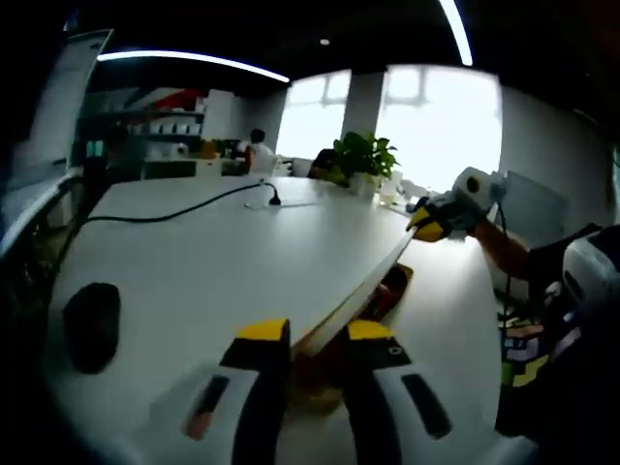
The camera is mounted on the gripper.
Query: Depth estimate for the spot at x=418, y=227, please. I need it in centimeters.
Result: About 27.0 cm from the camera.
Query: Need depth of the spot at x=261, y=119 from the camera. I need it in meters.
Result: It's roughly 4.162 m from the lens.
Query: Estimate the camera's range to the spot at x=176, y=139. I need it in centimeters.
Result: It's about 324.5 cm away.
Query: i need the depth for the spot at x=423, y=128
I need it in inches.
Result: Maybe 80.7 in.
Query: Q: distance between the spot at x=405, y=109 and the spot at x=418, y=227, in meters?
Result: roughly 2.664 m
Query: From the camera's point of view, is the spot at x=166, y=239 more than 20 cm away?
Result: yes
